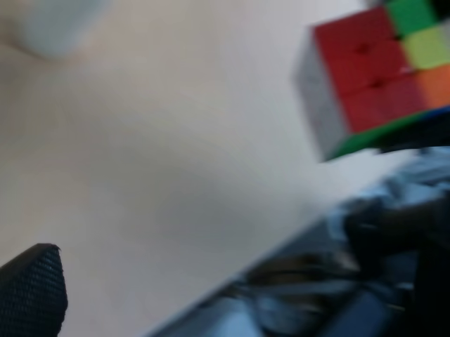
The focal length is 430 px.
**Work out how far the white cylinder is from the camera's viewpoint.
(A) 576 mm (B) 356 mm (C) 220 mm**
(B)

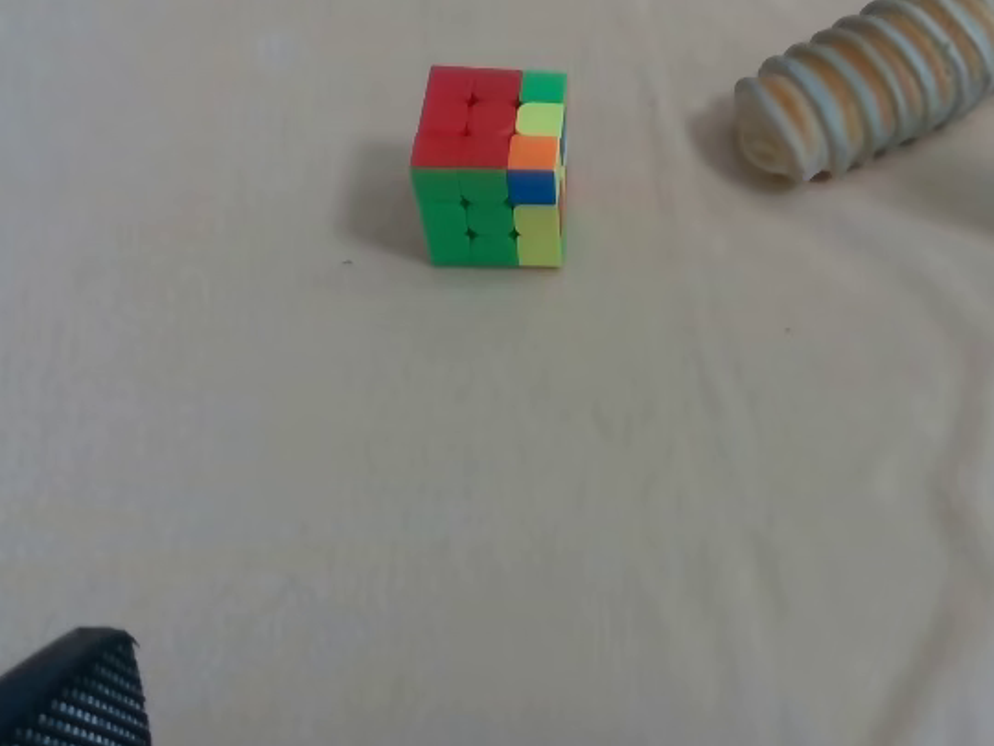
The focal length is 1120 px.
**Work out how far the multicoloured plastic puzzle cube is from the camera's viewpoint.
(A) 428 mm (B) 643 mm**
(A)

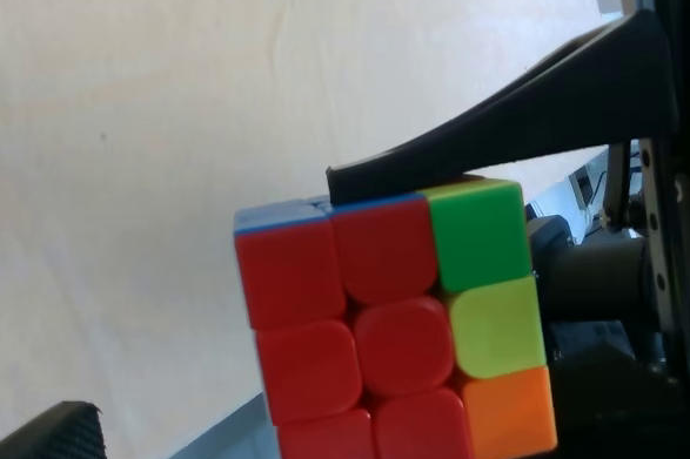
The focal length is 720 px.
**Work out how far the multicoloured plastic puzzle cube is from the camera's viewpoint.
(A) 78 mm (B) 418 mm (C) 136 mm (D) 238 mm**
(C)

